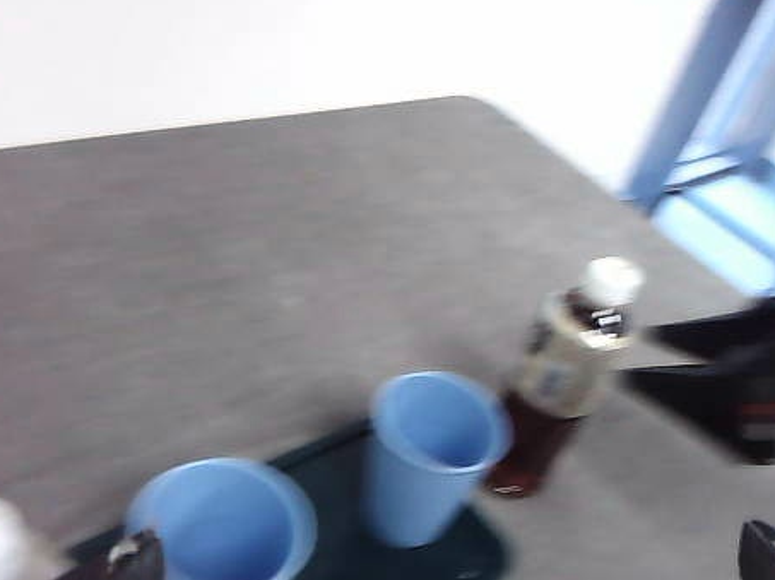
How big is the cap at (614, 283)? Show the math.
Real size ~ 3.8 cm
Endpoints: (585, 269), (636, 295)
Apparent size = sqrt((636 - 585)**2 + (295 - 269)**2) = 57 px
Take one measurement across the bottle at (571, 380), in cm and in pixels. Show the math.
Real size ~ 6.2 cm
Endpoints: (524, 361), (602, 394)
Apparent size = sqrt((602 - 524)**2 + (394 - 361)**2) = 85 px
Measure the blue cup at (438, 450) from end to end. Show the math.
Real size ~ 12.6 cm
Endpoints: (432, 542), (444, 371)
Apparent size = sqrt((444 - 432)**2 + (542 - 371)**2) = 171 px
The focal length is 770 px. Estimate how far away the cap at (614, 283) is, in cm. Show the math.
Distance = focal length * real size / apparent size = 770 * 3.8 / 57 = 51.3 cm
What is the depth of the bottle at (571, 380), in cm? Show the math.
Distance = focal length * real size / apparent size = 770 * 6.2 / 85 = 56.2 cm
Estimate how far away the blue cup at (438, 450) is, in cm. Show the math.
Distance = focal length * real size / apparent size = 770 * 12.6 / 171 = 56.7 cm
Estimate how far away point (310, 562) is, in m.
0.528
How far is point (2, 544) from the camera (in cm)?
25.2
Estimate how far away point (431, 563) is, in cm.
55.8
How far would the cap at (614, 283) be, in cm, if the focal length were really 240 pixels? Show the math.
Distance = focal length * real size / apparent size = 240 * 3.8 / 57 = 16.0 cm
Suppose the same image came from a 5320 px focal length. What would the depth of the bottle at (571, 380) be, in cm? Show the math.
Distance = focal length * real size / apparent size = 5320 * 6.2 / 85 = 388.0 cm
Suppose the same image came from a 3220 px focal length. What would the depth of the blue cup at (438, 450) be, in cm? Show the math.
Distance = focal length * real size / apparent size = 3220 * 12.6 / 171 = 237.3 cm
